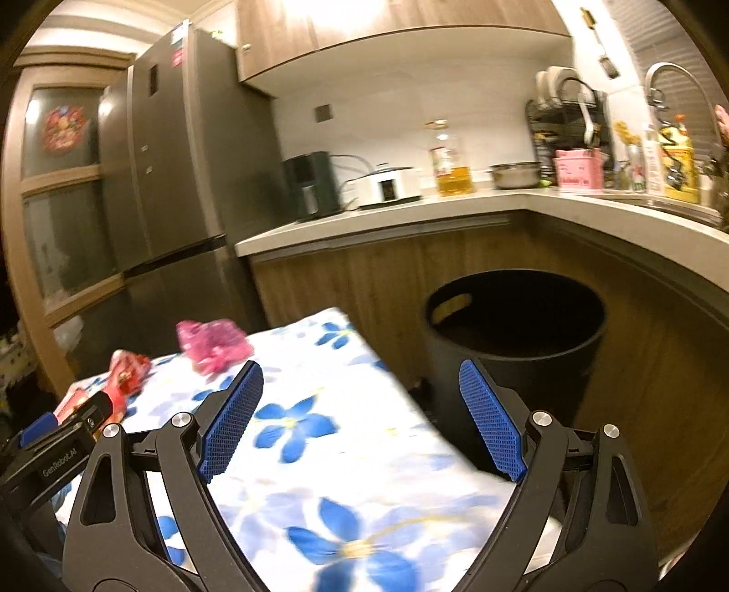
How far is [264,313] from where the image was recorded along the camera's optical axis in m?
1.05

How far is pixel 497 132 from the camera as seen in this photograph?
1.10 m

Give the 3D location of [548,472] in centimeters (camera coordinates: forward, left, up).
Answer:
(4.7, -4.9, -4.7)

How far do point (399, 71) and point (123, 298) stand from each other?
1.82 meters

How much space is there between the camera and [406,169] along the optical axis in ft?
3.35

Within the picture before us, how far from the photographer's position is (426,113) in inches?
44.91

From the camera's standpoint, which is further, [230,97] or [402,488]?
[230,97]

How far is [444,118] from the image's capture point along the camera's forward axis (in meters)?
1.13

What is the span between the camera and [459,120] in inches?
44.23

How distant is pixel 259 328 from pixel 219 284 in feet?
0.80

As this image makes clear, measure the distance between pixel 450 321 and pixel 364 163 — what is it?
111.7 centimetres

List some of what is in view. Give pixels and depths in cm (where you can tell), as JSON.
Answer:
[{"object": "red wrapper", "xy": [128, 371]}, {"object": "pink bag", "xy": [212, 344], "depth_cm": 39.2}, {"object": "counter", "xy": [456, 205], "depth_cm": 76.0}, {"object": "black bin", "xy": [515, 328], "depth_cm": 38.5}]

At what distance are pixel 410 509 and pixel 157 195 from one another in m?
1.14

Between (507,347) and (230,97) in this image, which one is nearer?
(507,347)

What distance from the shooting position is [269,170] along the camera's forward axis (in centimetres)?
121.2

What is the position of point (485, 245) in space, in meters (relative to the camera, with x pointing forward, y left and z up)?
(0.798, -0.388, 0.137)

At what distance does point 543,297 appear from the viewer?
34.2cm

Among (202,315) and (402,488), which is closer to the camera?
(402,488)
